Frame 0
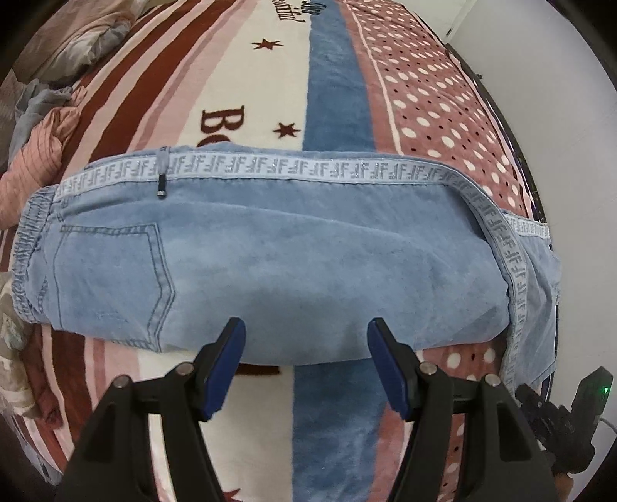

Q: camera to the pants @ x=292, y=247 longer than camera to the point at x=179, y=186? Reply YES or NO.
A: NO
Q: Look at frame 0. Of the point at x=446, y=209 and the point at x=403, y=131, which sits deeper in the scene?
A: the point at x=403, y=131
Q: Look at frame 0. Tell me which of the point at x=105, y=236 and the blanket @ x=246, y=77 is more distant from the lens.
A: the blanket @ x=246, y=77
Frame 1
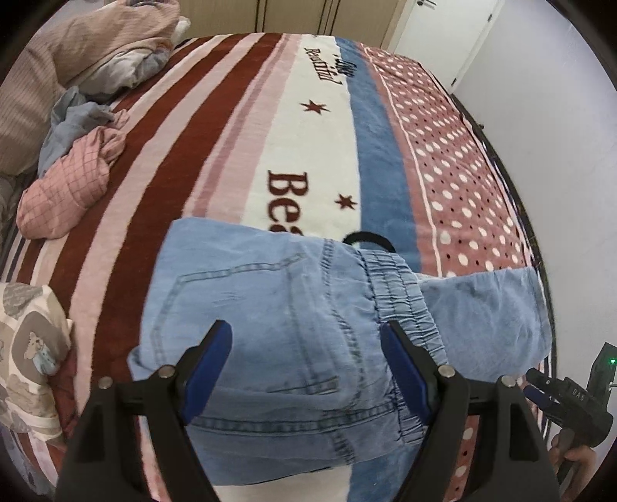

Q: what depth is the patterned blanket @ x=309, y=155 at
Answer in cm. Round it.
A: around 31 cm
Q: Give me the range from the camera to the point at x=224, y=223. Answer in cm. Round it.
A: around 22 cm
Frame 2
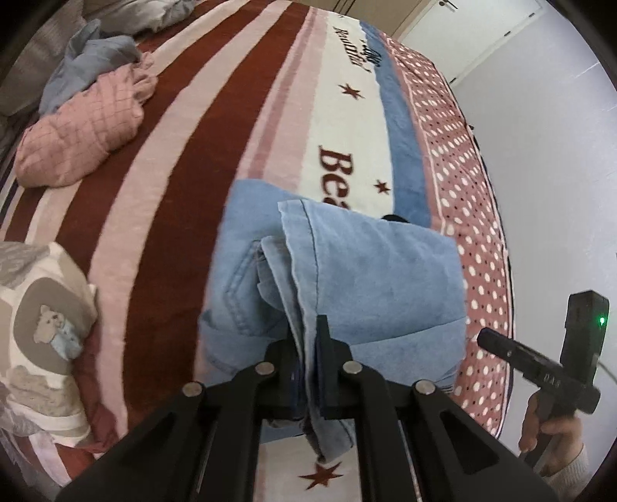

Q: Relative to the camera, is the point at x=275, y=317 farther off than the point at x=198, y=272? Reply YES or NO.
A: NO
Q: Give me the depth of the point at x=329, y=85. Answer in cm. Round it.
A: around 35 cm
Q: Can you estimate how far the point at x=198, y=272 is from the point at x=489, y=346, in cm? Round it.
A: around 29 cm
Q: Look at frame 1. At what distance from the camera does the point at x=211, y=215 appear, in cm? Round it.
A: around 26 cm
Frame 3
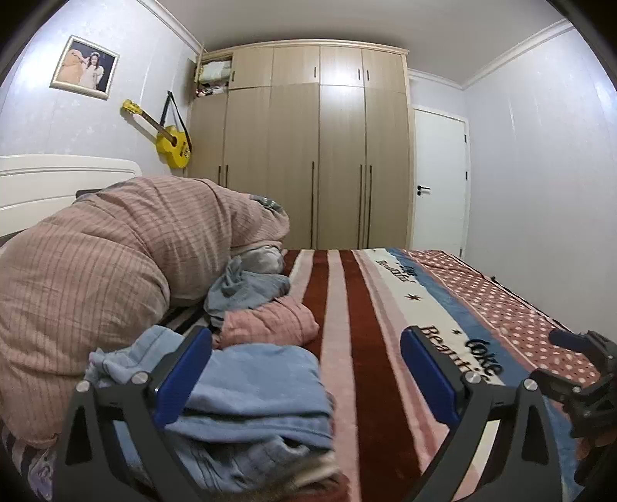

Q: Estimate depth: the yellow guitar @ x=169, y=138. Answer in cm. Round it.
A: around 157 cm
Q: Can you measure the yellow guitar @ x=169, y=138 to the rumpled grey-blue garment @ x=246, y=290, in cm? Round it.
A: around 182 cm
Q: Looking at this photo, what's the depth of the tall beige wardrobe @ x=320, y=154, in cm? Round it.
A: around 190 cm
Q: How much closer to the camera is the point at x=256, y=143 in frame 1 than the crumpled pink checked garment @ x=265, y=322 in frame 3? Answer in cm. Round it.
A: 14 cm
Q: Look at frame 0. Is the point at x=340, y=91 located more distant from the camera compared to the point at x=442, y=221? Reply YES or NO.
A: YES
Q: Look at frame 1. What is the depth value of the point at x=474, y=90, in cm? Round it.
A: around 142 cm
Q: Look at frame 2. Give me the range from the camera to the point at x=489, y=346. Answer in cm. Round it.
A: around 16 cm
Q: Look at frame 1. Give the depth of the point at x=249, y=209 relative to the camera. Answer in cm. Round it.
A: around 27 cm
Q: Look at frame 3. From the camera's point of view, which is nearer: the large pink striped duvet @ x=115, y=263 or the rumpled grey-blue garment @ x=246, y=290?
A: the large pink striped duvet
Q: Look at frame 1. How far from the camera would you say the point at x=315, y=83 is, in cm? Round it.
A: around 42 cm
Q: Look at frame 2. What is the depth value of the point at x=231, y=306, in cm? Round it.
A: around 17 cm
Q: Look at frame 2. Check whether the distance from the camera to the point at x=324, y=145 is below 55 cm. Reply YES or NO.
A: YES
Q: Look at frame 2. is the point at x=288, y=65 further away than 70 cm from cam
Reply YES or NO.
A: NO
